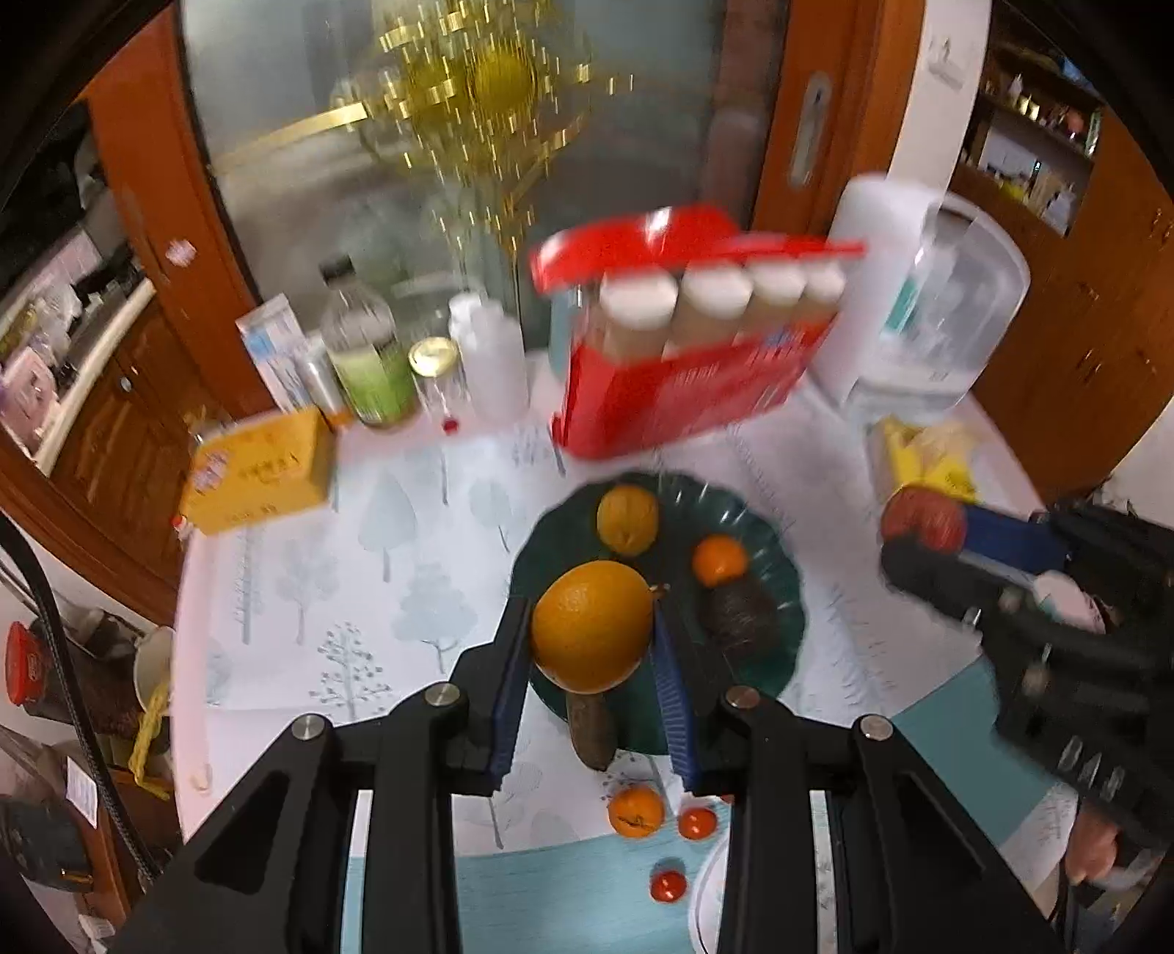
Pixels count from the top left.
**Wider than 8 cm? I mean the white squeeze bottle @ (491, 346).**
Nope.

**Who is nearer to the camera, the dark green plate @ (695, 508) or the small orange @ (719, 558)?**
small orange

